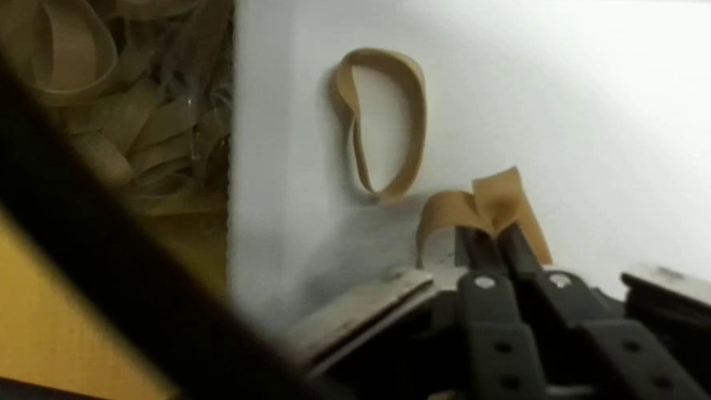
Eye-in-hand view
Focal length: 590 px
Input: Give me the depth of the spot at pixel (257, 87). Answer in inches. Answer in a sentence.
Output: Its depth is about 8.0 inches.
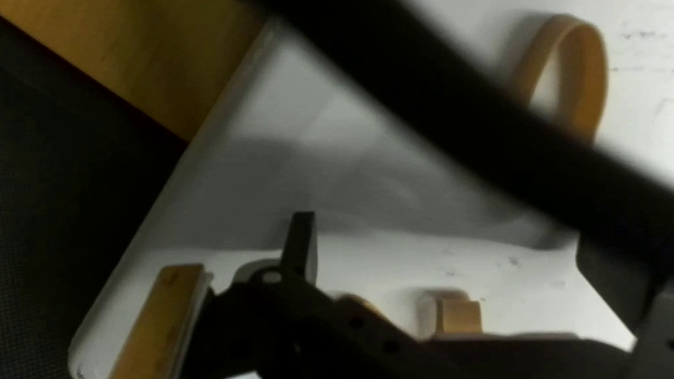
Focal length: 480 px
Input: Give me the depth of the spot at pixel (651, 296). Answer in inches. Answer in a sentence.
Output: Its depth is about 4.8 inches.
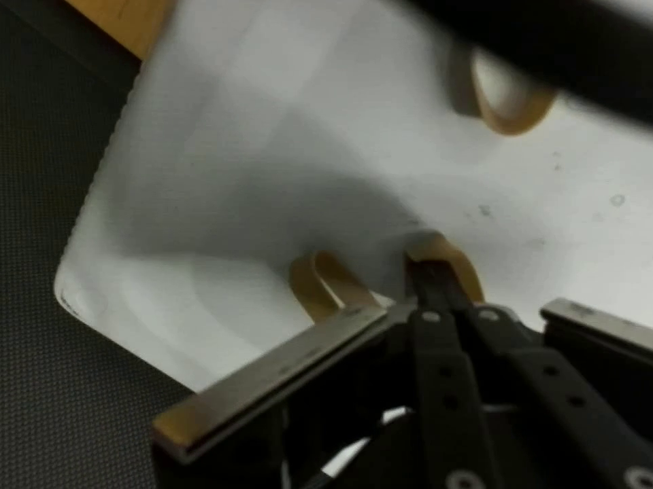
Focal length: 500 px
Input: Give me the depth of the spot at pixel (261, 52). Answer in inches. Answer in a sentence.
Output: Its depth is about 5.6 inches.
